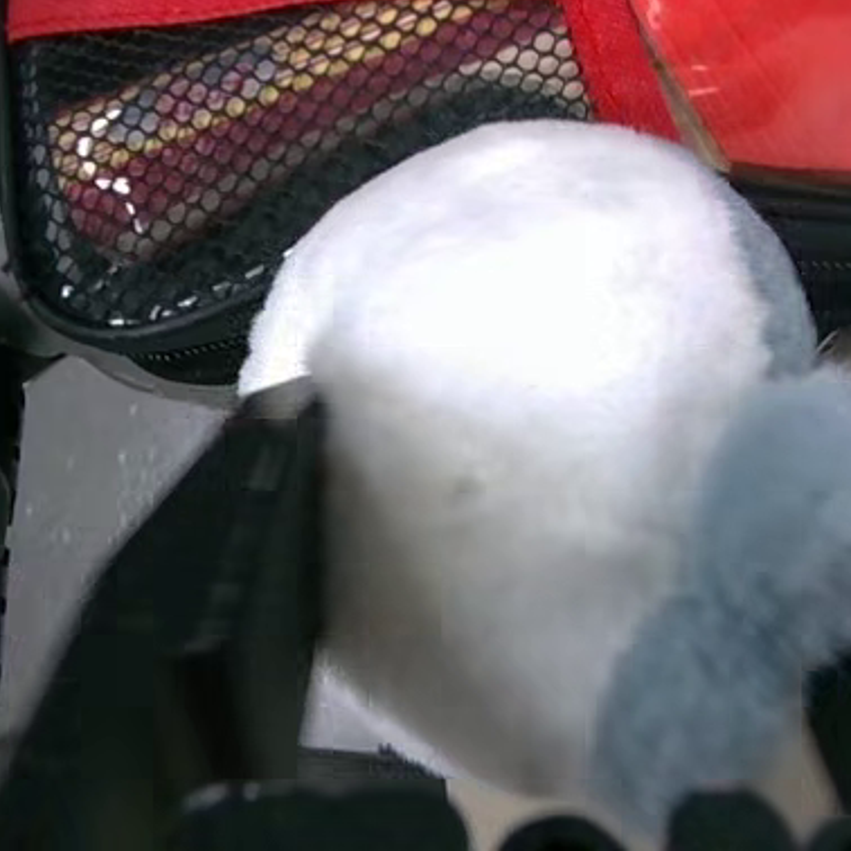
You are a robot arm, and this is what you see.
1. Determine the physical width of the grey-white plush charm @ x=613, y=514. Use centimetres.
6.0 centimetres
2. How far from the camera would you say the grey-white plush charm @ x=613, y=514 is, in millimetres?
74 millimetres
